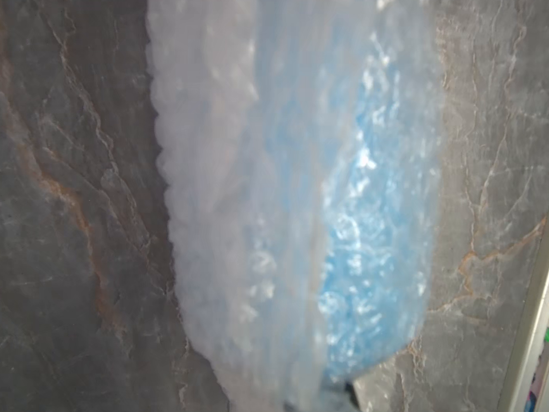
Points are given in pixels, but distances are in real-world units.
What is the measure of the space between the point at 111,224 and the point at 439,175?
17.8 centimetres

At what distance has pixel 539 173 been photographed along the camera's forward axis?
0.409 feet

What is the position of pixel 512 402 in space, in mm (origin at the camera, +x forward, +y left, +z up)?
(150, -158, -123)

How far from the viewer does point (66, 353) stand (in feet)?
0.55

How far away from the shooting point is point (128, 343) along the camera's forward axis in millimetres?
164

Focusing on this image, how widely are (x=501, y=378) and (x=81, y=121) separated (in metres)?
0.28

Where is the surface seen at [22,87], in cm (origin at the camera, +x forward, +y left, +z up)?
(14.6, 11.9, 5.3)

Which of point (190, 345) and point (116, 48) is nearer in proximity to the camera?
point (116, 48)

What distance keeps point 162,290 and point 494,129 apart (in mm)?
199

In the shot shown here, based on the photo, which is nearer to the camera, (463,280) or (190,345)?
(463,280)

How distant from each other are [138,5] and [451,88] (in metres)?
0.16

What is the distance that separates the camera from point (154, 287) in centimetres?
15.7

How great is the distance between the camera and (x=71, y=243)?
157 millimetres

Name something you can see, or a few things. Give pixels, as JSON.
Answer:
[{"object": "bubble wrap", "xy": [222, 178]}]

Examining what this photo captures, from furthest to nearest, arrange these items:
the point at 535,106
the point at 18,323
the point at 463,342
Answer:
the point at 18,323 → the point at 463,342 → the point at 535,106

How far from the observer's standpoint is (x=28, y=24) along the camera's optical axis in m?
0.14

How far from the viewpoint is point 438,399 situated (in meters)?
0.15

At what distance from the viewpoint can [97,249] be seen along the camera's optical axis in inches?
6.16
